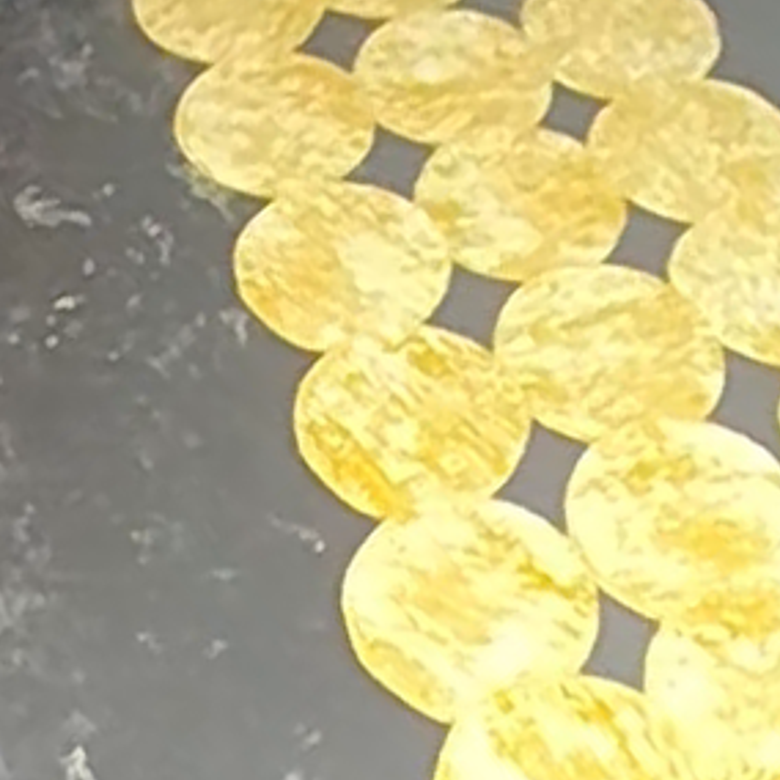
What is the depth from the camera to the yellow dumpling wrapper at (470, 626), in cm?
57.7
